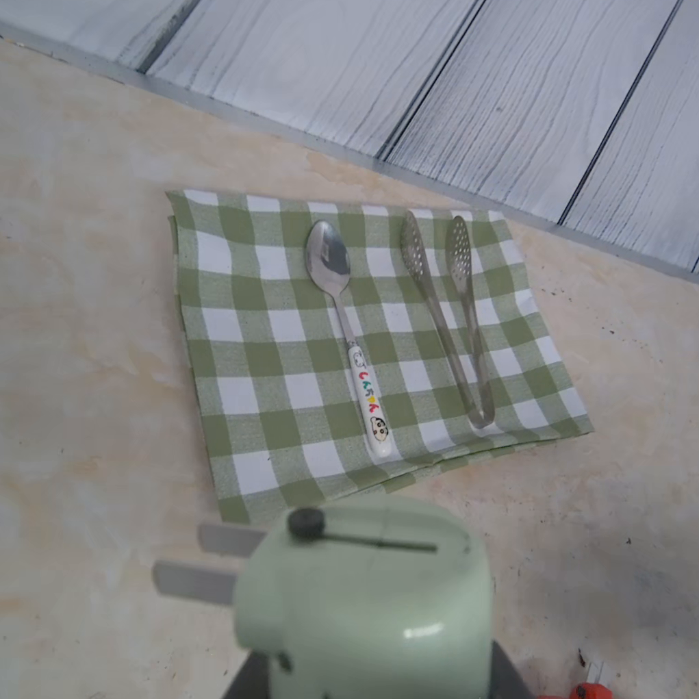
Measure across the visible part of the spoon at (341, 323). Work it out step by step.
Physical span: about 17.6 cm
Edges: (317, 221), (373, 454)
Apparent span = sqrt((373 - 317)^2 + (454 - 221)^2) = 240 px
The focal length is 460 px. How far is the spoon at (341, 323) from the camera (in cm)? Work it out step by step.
Distance from the camera = focal length * physical span / apparent span = 460 * 17.6 / 240 = 33.7 cm
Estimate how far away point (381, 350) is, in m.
0.355
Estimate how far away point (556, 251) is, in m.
0.510
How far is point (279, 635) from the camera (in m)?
0.066
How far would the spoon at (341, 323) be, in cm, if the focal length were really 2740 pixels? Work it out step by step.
Distance from the camera = focal length * physical span / apparent span = 2740 * 17.6 / 240 = 200.9 cm
